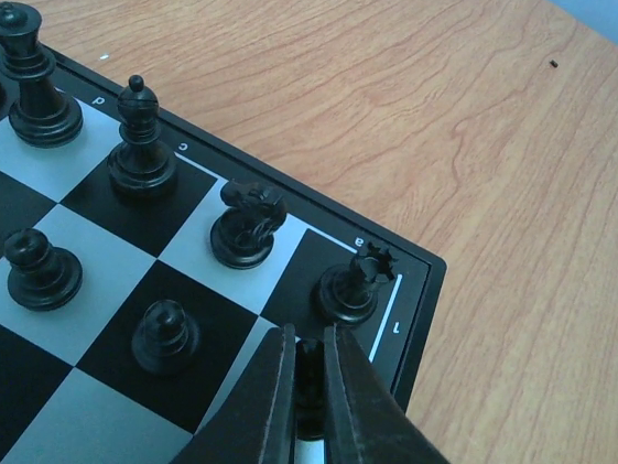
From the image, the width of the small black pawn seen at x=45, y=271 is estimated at 17 mm.
